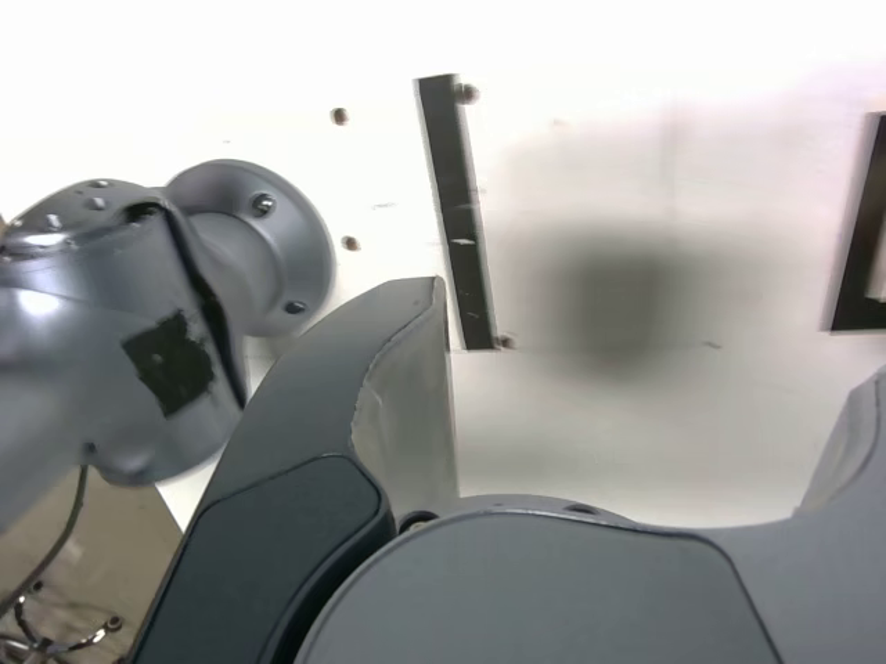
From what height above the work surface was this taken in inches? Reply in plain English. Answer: It's 10.5 inches up.
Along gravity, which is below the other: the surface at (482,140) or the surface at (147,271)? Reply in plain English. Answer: It's the surface at (482,140).
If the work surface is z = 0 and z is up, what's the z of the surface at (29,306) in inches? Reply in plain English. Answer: It's 5.4 inches up.
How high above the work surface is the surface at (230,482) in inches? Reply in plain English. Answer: It's 8.7 inches up.
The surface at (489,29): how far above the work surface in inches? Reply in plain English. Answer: It's 0.0 inches up.
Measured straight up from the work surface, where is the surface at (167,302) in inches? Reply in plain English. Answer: It's 4.1 inches up.
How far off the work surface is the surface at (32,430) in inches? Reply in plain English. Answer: Its height is 6.3 inches.
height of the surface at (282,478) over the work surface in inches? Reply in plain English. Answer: It's 8.7 inches up.
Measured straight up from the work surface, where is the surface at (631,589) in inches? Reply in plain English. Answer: Its height is 9.2 inches.
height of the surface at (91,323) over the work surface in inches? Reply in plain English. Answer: Its height is 5.1 inches.
